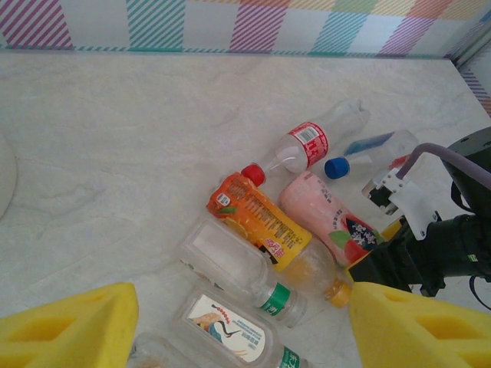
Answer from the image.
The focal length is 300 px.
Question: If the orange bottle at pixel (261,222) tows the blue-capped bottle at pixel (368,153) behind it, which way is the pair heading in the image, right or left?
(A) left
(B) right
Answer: A

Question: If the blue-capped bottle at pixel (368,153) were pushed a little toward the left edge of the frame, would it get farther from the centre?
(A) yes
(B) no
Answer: B

